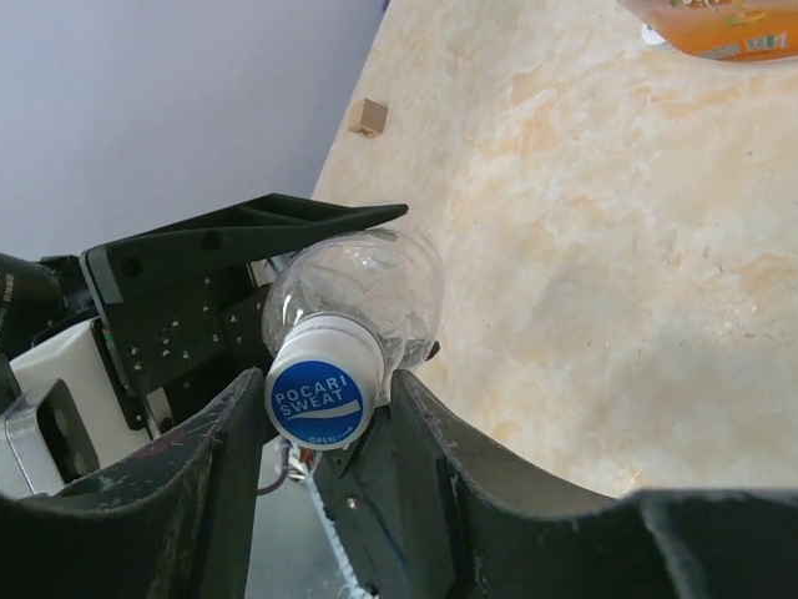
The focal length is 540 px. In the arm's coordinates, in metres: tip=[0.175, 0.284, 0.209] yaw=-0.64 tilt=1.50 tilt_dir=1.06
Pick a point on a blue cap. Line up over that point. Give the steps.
Blue cap: at (318, 394)
Spot straight below the gripper: (710, 473)
Gap right in the image ≈ 0.005 m, ignoring height (the point only appears left of the landing spot because of the viewpoint)
Gap up in the image ≈ -0.008 m, ignoring height (the point only appears above the landing spot because of the viewpoint)
Image right, in the arm's axes = (cos(yaw), sin(yaw)) = (cos(-0.64), sin(-0.64)) = (0.802, -0.597)
Image up, in the arm's axes = (-sin(yaw), cos(yaw)) = (0.597, 0.802)
Move = gap right · image right + gap up · image up = 0.005 · (0.802, -0.597) + (-0.008) · (0.597, 0.802) = (-0.001, -0.009) m
Goal = tip + move = (0.175, 0.284) + (-0.001, -0.009) = (0.174, 0.275) m
Distance to move = √((-0.001)² + (-0.009)²) = 0.009 m
Lined up to begin with (within 0.02 m)? 0.009 < 0.02, so yes
